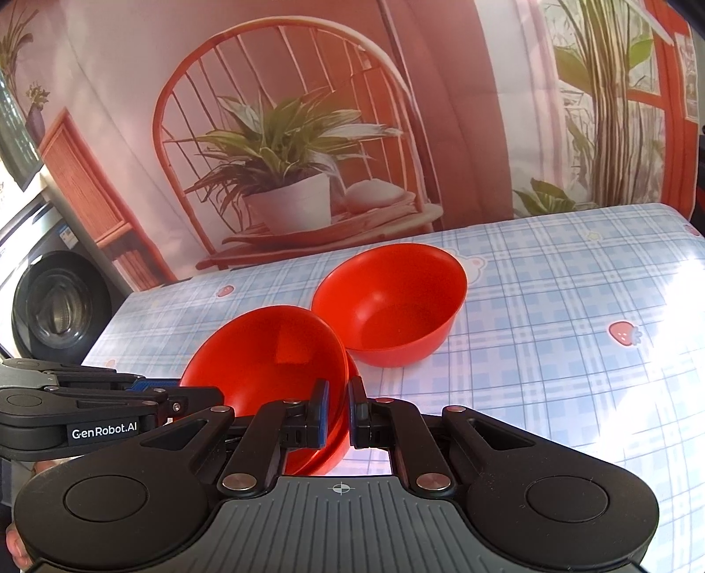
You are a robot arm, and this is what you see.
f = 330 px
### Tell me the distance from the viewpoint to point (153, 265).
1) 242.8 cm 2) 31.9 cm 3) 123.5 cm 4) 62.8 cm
4

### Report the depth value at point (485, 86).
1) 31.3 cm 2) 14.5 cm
1

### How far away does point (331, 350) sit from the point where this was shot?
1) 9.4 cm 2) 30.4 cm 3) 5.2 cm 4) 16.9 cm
4

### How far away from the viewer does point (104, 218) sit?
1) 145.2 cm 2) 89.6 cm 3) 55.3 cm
3

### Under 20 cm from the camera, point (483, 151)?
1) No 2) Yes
1

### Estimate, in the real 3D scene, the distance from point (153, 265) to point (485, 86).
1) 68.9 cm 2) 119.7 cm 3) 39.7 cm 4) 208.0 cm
1

